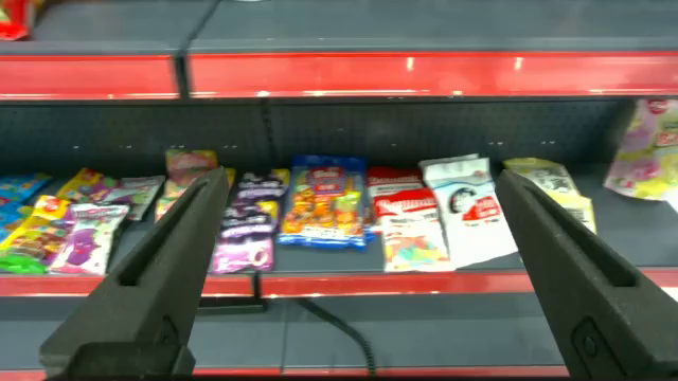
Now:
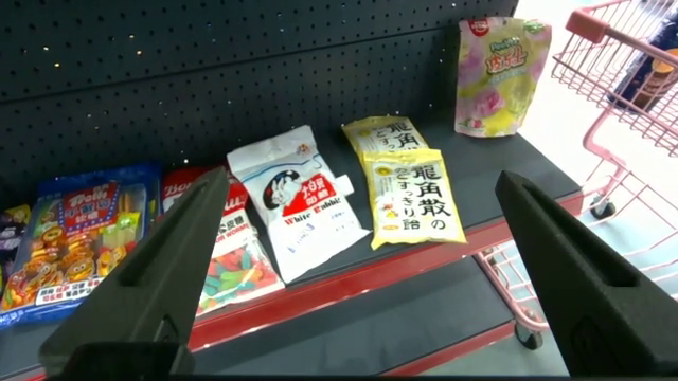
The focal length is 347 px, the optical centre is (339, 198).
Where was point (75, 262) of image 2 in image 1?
[323, 215]
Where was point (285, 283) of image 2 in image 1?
[455, 267]
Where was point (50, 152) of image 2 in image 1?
[308, 138]
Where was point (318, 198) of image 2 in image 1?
[488, 213]
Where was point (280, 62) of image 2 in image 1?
[478, 107]
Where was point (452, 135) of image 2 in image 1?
[601, 189]
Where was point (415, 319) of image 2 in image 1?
[518, 333]
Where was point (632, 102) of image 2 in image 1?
out of view
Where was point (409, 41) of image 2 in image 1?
[586, 107]
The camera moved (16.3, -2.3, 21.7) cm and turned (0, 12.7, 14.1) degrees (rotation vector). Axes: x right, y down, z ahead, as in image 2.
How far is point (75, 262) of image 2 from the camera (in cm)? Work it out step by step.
Same point in image 1: (323, 215)
Lens distortion: small
Corrected for the turn = (323, 215) rotated by (0, -12.7, -14.1) degrees = (250, 229)
Disparity in x = 250 − 75 = 175 px
Pixels from centre = 250 − 339 = -89 px
Depth = (focal length × move right − pixels from centre × move ahead) ÷ disparity = (347 × 16.3 − (-89) × 21.7) ÷ 175 = (5656.1 − (-1931.3)) ÷ 175 = 7587.4 ÷ 175 = 43.4 cm
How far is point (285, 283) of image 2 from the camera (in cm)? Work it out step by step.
Same point in image 1: (455, 267)
Lens distortion: small
Corrected for the turn = (455, 267) rotated by (0, -12.7, -14.1) degrees = (387, 244)
Disparity in x = 387 − 285 = 102 px
Pixels from centre = 387 − 339 = 48 px
Depth = (focal length × move right − pixels from centre × move ahead) ÷ disparity = (347 × 16.3 − 48 × 21.7) ÷ 102 = (5656.1 − 1041.6) ÷ 102 = 4614.5 ÷ 102 = 45.2 cm
